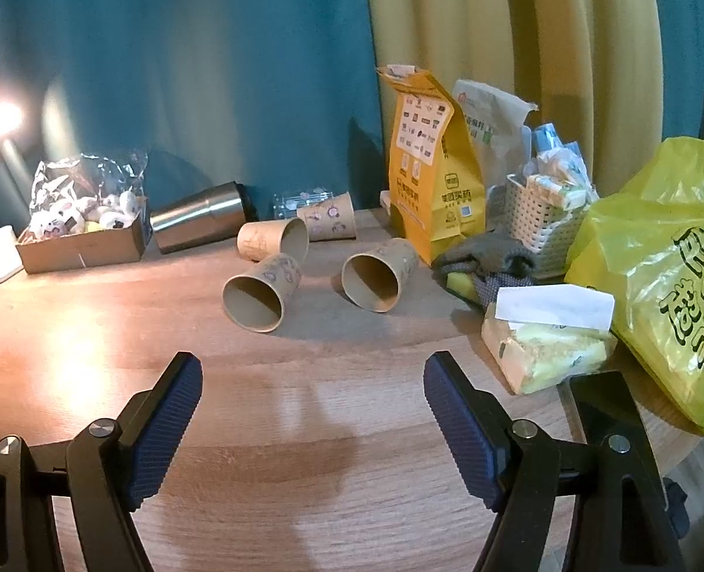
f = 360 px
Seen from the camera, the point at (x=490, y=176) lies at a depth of 46.4 centimeters.
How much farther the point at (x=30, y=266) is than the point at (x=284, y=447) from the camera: 17.9 centimeters.
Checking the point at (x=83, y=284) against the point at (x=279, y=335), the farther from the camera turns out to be the point at (x=83, y=284).
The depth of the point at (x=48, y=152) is 44.1 centimeters.
